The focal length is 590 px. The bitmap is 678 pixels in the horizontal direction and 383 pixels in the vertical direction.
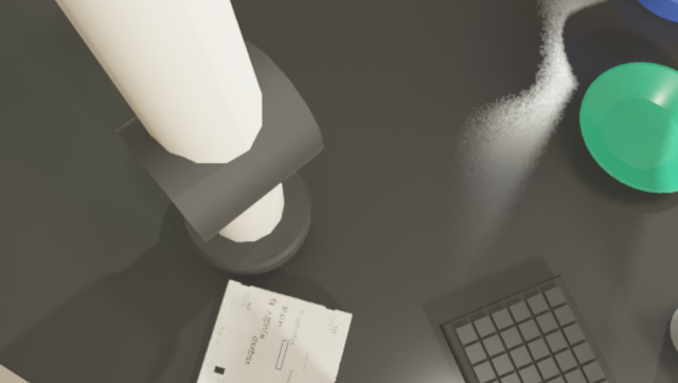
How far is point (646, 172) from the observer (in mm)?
638

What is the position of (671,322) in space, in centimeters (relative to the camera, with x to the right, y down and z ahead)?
(32.3, 12.8, 59.4)

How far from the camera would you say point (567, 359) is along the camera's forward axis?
0.567m

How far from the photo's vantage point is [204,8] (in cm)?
27.8

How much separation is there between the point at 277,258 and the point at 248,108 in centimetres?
23.7

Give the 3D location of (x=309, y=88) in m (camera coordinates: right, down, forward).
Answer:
(-0.033, -0.113, 0.655)

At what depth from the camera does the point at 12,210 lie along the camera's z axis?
598 mm

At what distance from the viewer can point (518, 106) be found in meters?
0.661

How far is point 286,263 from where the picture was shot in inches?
23.50

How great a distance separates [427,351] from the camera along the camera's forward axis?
0.579 meters

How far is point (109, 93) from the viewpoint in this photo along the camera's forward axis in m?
0.642

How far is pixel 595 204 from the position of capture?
2.075 feet

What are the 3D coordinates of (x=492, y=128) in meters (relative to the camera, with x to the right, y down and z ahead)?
(0.164, -0.068, 0.652)
